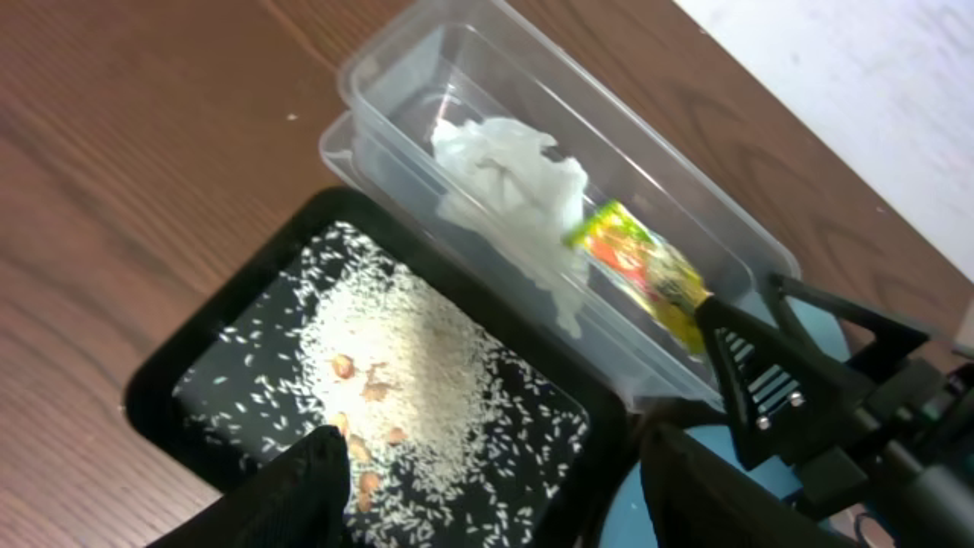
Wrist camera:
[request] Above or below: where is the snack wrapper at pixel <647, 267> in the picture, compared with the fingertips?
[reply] above
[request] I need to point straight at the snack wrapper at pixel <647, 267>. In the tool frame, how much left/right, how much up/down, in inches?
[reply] 5.0in right, 3.8in down
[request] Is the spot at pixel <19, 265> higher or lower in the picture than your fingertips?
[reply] higher
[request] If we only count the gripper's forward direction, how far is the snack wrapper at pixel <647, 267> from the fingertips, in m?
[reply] 0.291m
